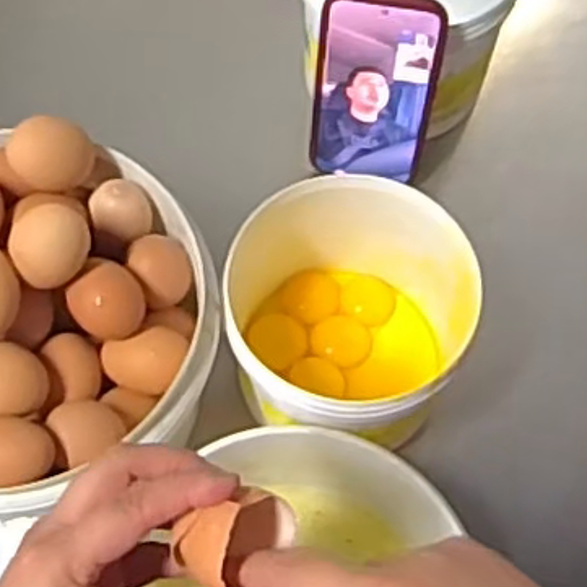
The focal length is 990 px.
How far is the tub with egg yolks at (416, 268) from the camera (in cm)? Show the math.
Edges: (378, 176), (380, 445)
True size ≈ 17.7 cm
Size in the image = √((380 - 378)² + (445 - 176)²) = 269 px
Depth = focal length · true size / size in the image = 990 · 17.7 / 269 = 65.1 cm
